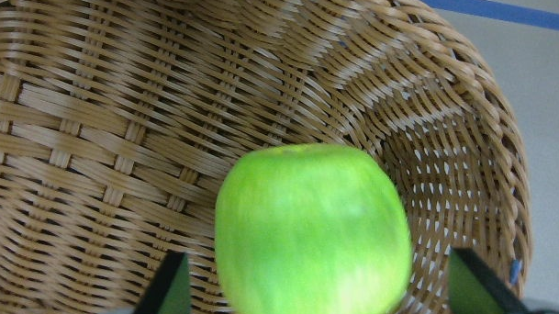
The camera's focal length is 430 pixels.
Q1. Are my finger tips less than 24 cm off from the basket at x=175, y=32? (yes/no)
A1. yes

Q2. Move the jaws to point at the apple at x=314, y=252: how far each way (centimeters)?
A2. left: 0.1 cm / up: 0.5 cm

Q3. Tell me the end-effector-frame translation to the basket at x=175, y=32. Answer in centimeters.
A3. left: 6.7 cm / up: 9.0 cm / forward: 6.2 cm

